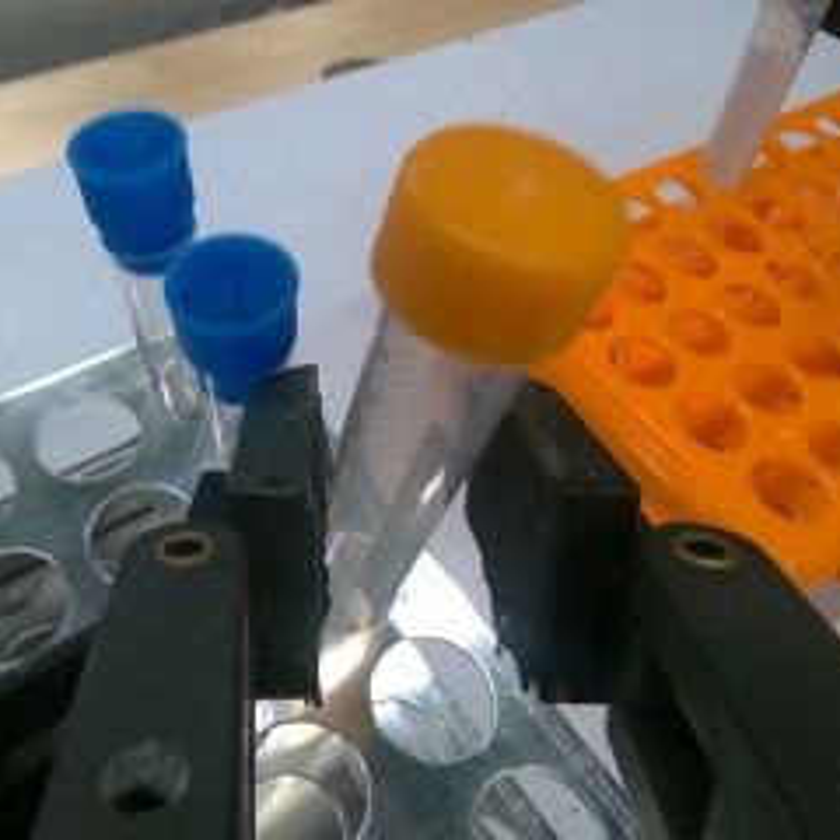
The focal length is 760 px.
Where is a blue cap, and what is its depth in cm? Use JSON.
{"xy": [232, 278], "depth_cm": 8.3}
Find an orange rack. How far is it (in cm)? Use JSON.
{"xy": [747, 393], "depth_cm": 19.8}
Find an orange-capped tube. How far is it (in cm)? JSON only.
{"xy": [502, 239], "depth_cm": 5.7}
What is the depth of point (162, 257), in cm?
11.1
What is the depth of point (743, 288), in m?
0.217
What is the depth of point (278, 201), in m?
0.302
